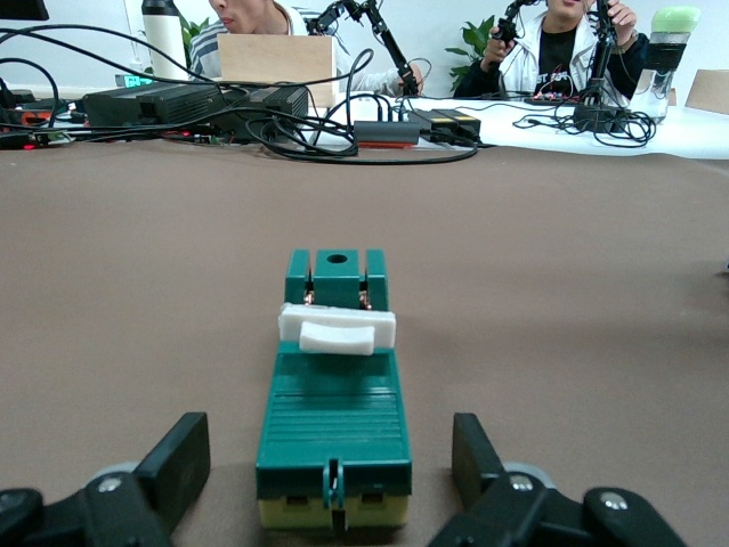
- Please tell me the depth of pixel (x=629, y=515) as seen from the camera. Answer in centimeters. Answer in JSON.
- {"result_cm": 9}
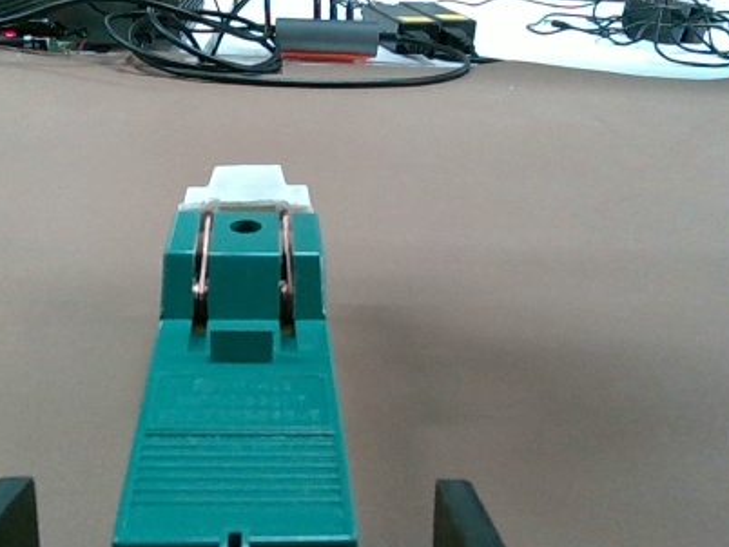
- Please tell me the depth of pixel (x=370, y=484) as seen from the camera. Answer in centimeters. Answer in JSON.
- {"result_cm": 17}
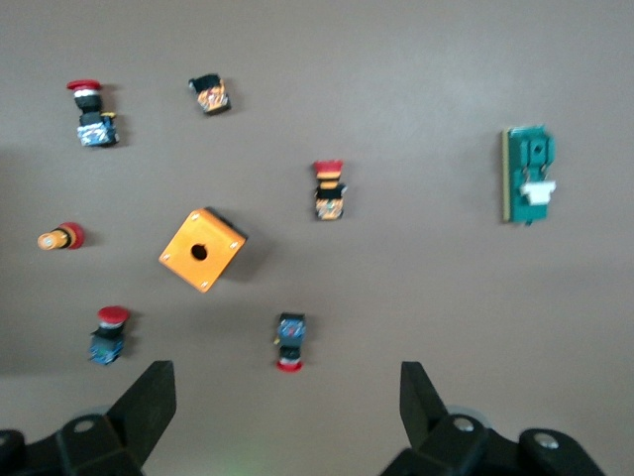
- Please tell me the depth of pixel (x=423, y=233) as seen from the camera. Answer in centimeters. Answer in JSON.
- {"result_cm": 53}
